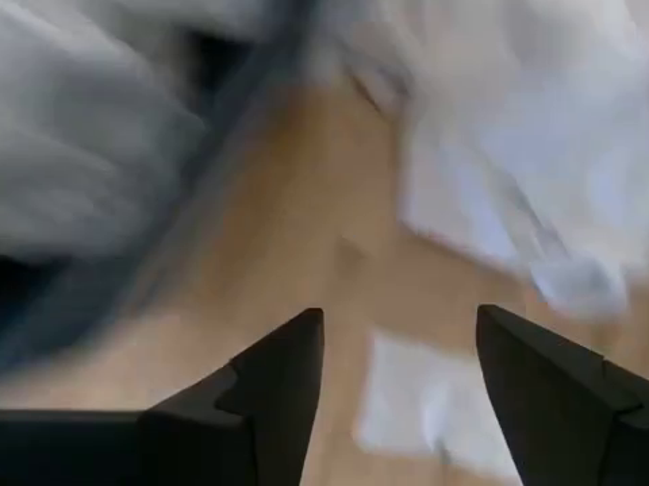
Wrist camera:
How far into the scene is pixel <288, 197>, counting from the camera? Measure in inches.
14.5
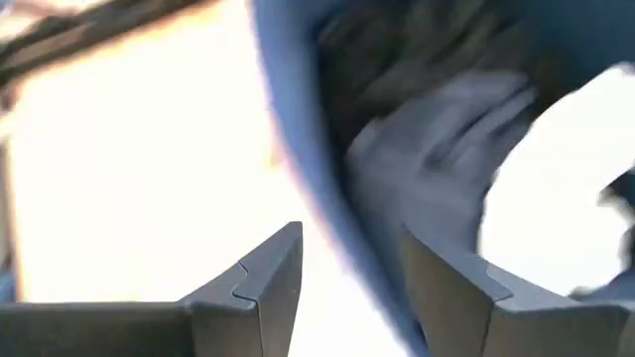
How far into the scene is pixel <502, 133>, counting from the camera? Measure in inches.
10.1
